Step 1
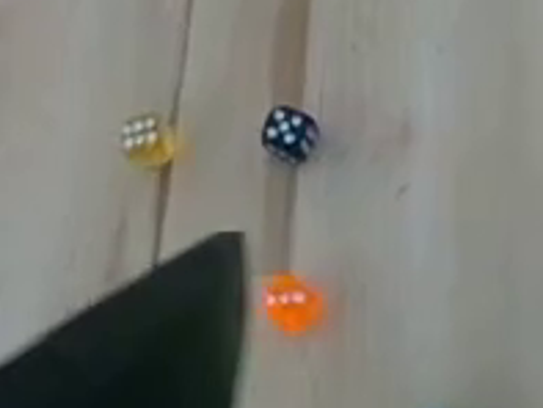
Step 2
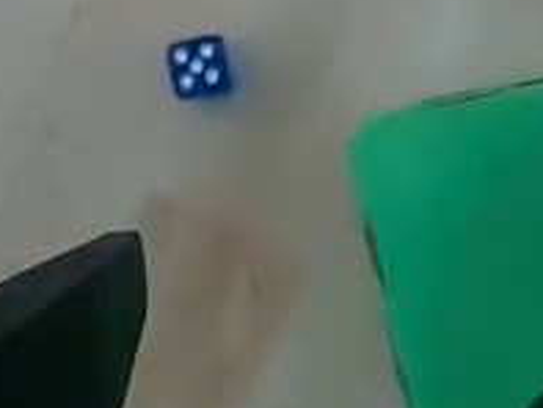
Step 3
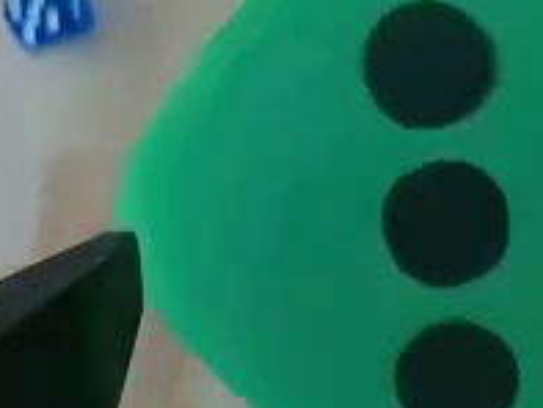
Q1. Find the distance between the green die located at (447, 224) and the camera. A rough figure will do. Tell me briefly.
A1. About 115 mm.

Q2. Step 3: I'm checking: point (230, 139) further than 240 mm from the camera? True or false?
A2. False

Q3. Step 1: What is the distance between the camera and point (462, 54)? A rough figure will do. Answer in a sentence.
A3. I'd say 283 mm.

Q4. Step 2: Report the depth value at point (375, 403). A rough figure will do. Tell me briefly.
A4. 224 mm, roughly.

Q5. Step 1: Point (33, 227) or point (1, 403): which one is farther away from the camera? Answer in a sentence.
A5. It would be point (33, 227).

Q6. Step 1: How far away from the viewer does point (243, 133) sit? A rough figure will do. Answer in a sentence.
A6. I'd estimate 297 mm.

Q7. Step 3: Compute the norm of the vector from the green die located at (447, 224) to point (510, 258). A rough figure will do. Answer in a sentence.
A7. I get 9 mm.

